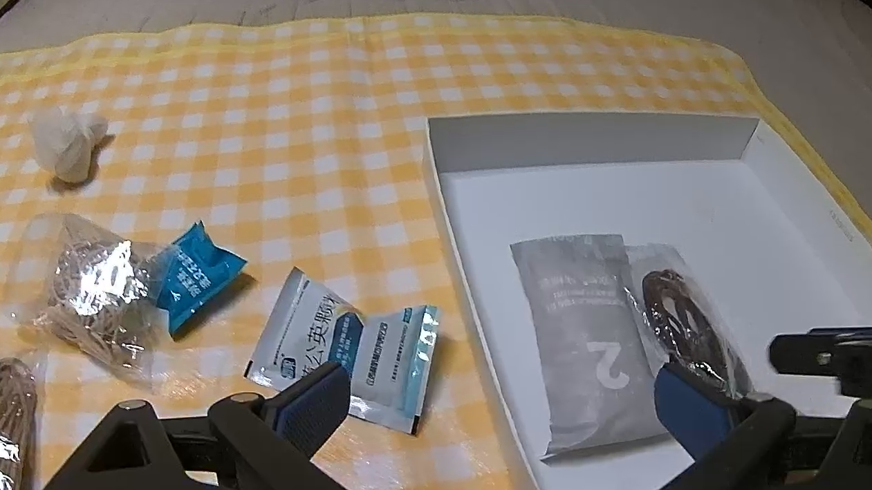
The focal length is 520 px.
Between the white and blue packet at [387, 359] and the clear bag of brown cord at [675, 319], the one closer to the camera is the white and blue packet.
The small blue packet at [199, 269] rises 21 mm from the bed.
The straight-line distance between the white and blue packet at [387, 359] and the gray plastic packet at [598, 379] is 109 mm.
